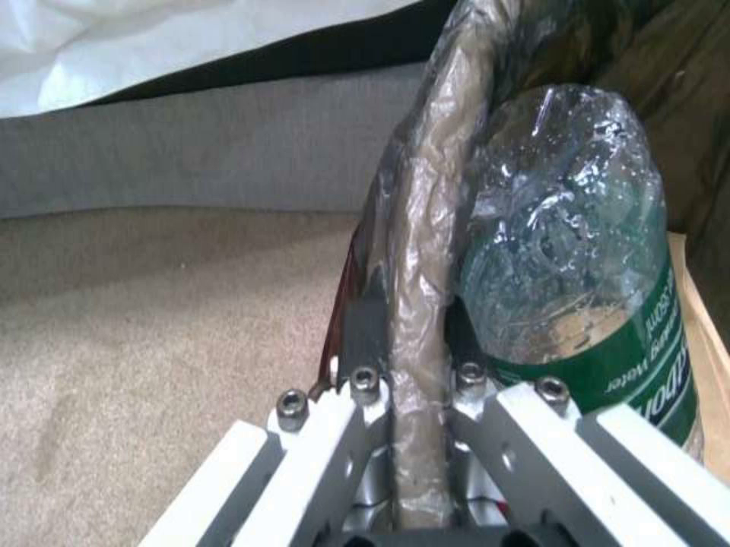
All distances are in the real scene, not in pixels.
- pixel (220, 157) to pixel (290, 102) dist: 4.7 inches
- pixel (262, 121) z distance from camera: 17.8 inches
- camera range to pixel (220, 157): 19.2 inches
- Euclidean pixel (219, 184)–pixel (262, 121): 4.4 inches
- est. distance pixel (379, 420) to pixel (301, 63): 14.5 inches
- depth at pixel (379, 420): 3.8 inches
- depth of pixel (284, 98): 17.0 inches
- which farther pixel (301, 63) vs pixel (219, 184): pixel (219, 184)
